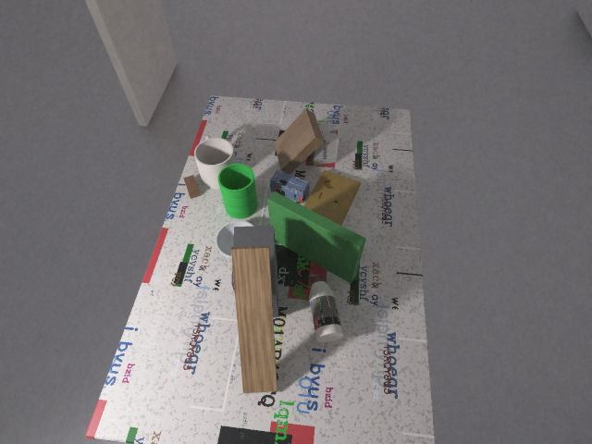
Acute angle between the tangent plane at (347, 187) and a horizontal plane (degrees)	0°
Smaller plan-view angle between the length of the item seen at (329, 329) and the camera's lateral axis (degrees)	81°
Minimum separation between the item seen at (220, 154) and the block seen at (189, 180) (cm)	1.4 centimetres
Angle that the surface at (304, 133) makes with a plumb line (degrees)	41°
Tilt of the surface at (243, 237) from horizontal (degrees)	0°
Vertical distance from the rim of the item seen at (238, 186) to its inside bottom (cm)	8.5 centimetres
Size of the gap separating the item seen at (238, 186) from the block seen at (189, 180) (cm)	6.0 centimetres
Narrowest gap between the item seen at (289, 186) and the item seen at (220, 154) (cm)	8.7 centimetres
